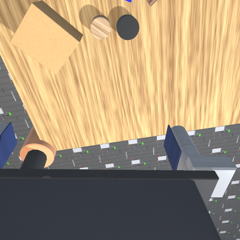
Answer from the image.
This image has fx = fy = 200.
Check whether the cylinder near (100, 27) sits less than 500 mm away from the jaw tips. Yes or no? Yes
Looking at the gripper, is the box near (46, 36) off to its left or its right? Left
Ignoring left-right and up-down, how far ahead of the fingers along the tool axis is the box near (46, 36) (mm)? 246 mm
